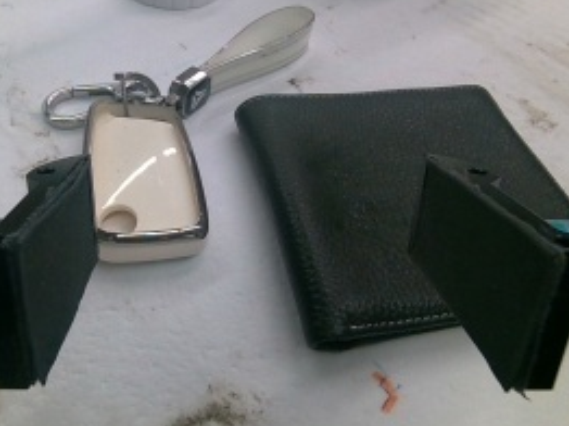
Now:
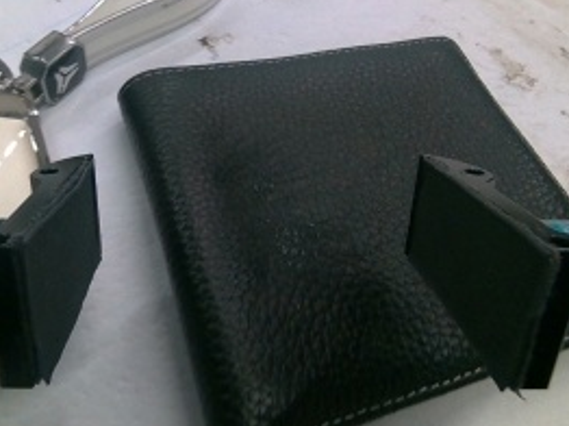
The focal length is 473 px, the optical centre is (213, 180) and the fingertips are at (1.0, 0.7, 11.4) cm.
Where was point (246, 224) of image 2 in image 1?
[328, 197]
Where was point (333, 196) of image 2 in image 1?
[390, 186]
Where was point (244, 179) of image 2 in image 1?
[326, 169]
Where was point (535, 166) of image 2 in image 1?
[546, 180]
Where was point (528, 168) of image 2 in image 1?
[541, 181]
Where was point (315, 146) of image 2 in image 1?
[378, 153]
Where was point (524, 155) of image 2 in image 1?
[539, 173]
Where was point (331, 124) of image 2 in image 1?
[389, 140]
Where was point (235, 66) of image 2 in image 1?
[320, 96]
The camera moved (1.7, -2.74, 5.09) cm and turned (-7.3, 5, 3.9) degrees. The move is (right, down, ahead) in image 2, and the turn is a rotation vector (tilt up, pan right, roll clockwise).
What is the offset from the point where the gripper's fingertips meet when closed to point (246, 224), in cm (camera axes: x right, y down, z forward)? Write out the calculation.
In image 1: (328, 197)
Lens distortion: small
Corrected for the turn = (328, 197) rotated by (7.3, -5, -3.9) degrees = (284, 130)
Disparity in y = 130 - 224 = -94 px
Pixels from centre = 130 - 180 = -50 px
Depth = (focal length * move down - pixels from centre * move ahead) / disparity = (473 * (-2.74) - (-50) * 5.09) / (-94) = (-1296.02 - (-254.5)) / (-94) = -1041.52 / (-94) = 11.1 cm
Right of the camera = (x - centre x) * depth / focal length = (246 - 213) * 11.1 / 473 = 0.8 cm
Down from the camera = (y - centre y) * depth / focal length = (224 - 180) * 11.1 / 473 = 1.0 cm
Offset = (right, down, depth) - fingertips = (0.8, 1.0, 11.1) - (1.0, 0.7, 11.4) = (-0.2, 0.3, -0.3) cm
Between the fingers? yes
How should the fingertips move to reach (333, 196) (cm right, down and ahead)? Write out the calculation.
In image 1: (390, 186)
Lens distortion: small
Corrected for the turn = (390, 186) rotated by (7.3, -5, -3.9) degrees = (343, 116)
Disparity in y = 116 - 196 = -80 px
Pixels from centre = 116 - 180 = -64 px
Depth = (focal length * move down - pixels from centre * move ahead) / disparity = (473 * (-2.74) - (-64) * 5.09) / (-80) = (-1296.02 - (-325.76)) / (-80) = -970.26 / (-80) = 12.1 cm
Right of the camera = (x - centre x) * depth / focal length = (333 - 213) * 12.1 / 473 = 3.1 cm
Down from the camera = (y - centre y) * depth / focal length = (196 - 180) * 12.1 / 473 = 0.4 cm
Offset = (right, down, depth) - fingertips = (3.1, 0.4, 12.1) - (1.0, 0.7, 11.4) = (2.1, -0.3, 0.7) cm
Between the fingers? maybe
